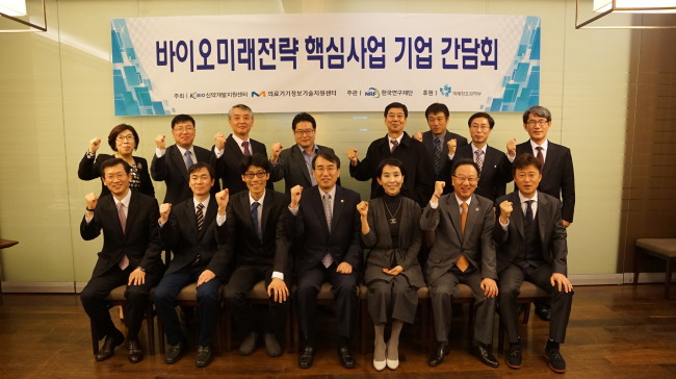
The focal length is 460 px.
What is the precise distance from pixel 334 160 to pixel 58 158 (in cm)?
298

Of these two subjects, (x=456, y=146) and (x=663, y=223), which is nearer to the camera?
(x=456, y=146)

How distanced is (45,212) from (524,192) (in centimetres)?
443

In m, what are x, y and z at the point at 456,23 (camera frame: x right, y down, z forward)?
(1.10, -1.54, 4.25)

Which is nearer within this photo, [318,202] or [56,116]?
[318,202]

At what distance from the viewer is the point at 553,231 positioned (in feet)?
10.5

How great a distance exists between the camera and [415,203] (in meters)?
3.28

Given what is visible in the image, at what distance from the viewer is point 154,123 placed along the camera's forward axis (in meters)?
4.40

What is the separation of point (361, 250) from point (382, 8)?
2.35 m

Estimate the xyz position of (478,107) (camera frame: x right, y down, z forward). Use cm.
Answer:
(134, -78, 436)

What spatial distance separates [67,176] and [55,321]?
144 centimetres

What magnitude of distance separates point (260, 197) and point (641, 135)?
3876mm

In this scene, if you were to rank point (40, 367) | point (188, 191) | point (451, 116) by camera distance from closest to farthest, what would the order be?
point (40, 367), point (188, 191), point (451, 116)

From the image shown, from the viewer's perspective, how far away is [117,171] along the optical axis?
3137mm

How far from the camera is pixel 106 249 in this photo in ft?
10.7

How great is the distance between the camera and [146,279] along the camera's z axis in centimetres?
313

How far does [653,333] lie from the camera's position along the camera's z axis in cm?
350

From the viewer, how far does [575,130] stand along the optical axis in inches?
179

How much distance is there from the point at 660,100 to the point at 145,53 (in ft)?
16.5

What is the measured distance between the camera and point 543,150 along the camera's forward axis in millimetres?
3707

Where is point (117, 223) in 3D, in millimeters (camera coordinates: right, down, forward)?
(-1547, 237, 3199)

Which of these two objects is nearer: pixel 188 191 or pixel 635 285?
pixel 188 191

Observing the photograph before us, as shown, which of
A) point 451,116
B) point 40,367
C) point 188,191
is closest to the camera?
point 40,367
